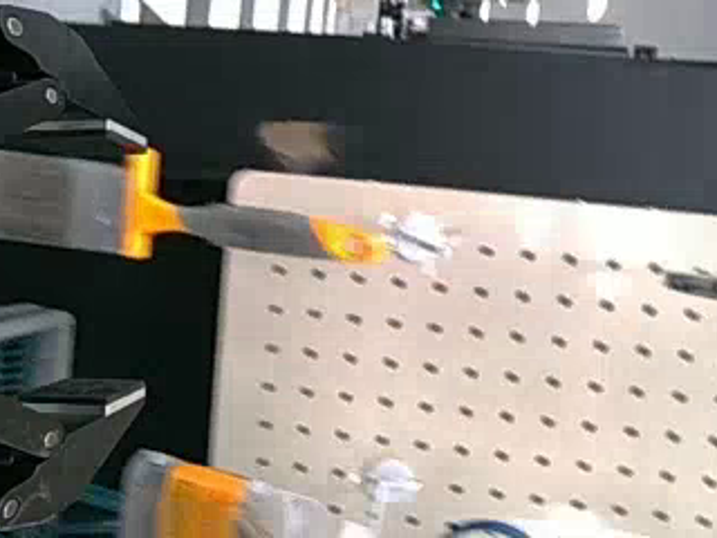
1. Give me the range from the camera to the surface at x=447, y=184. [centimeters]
Roughly 36.2 cm from the viewpoint.
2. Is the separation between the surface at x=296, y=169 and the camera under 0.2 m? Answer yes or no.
no
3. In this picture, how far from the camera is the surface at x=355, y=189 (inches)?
The surface at x=355, y=189 sits about 13.6 in away.
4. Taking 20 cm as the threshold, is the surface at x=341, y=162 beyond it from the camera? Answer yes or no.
yes
